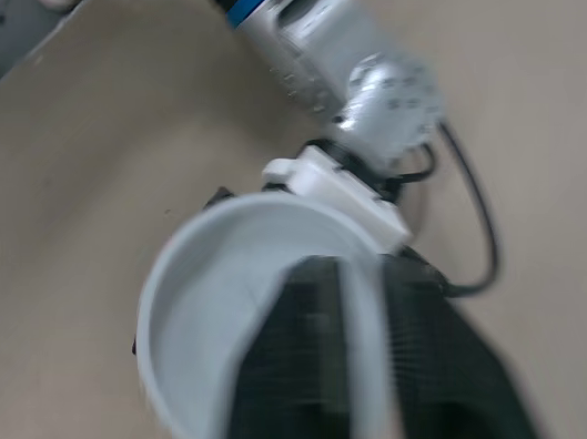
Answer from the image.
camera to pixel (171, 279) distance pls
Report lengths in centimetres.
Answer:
9.8
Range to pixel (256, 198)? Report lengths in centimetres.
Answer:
10.4
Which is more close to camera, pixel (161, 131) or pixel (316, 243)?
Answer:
pixel (316, 243)
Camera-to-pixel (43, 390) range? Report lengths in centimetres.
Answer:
20.1
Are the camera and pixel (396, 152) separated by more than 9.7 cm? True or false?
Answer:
True.
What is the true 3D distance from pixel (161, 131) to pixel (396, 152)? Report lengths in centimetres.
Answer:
13.1
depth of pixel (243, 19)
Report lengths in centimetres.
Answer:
20.6
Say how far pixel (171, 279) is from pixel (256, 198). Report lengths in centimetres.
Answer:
2.7
